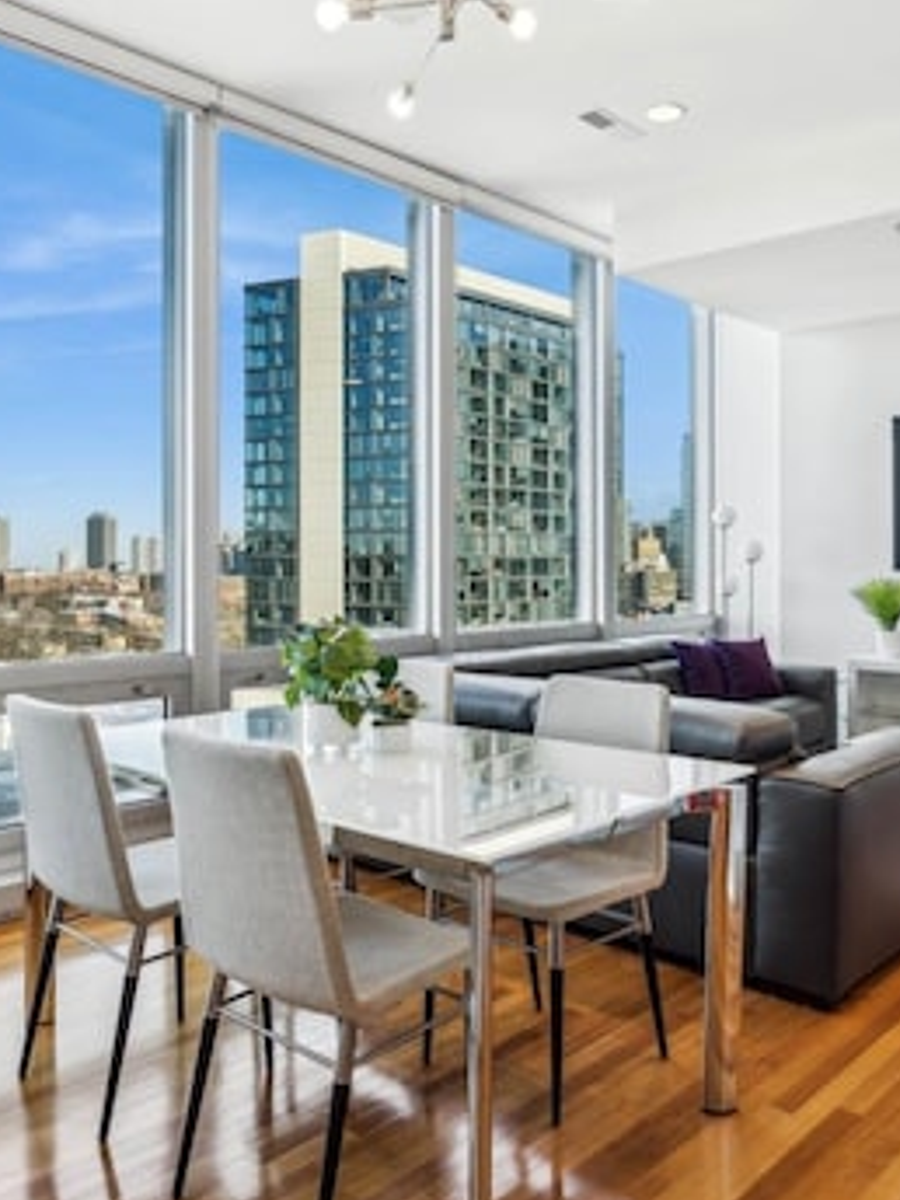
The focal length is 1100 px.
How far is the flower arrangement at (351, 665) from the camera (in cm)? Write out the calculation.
Endpoints: (283, 692), (417, 692)
True size ≈ 33.6 cm
Size in pixels = 417 - 283 = 134 px
Depth = focal length × true size / size in pixels = 1100 × 33.6 / 134 = 275.8 cm
